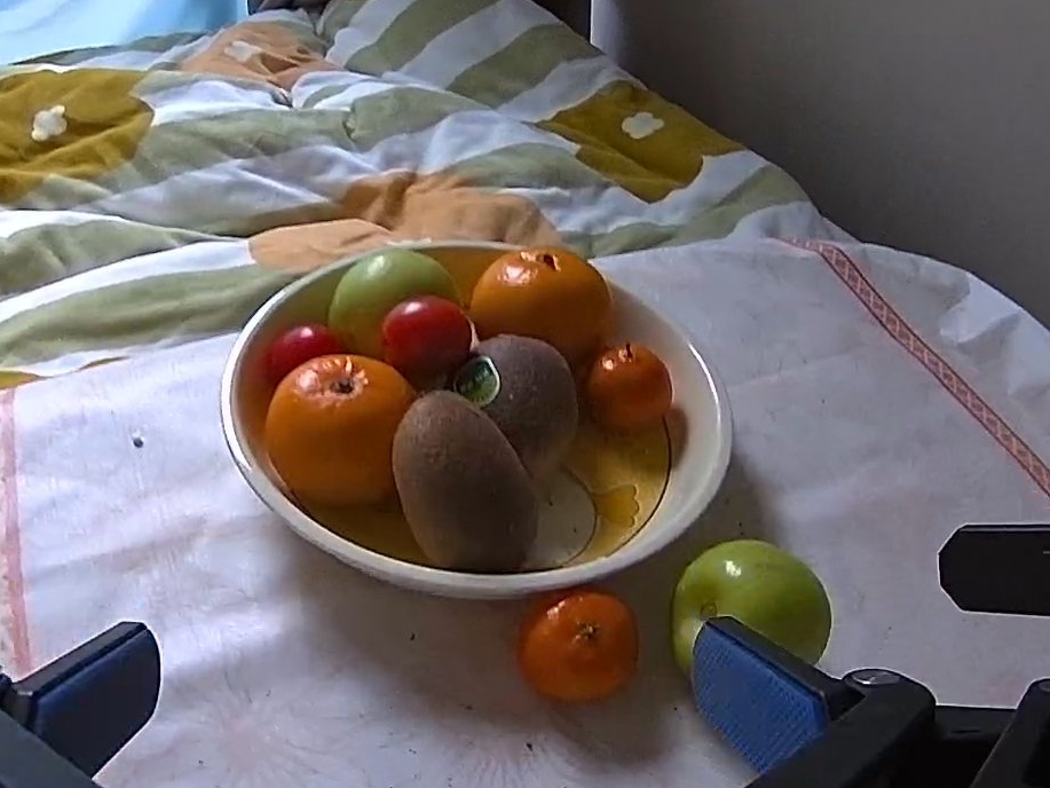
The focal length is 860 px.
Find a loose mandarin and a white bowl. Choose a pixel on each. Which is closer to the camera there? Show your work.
Loose mandarin: pixel (579, 644), depth: about 25.7 cm
White bowl: pixel (703, 489), depth: about 29.8 cm
Depths: 25.7 < 29.8
Answer: loose mandarin
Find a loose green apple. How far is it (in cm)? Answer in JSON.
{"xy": [755, 598], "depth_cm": 25.3}
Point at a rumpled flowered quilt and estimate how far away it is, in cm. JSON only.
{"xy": [39, 180], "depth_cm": 83.6}
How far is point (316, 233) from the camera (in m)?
0.785
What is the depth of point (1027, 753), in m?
0.070
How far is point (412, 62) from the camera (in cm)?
110.7
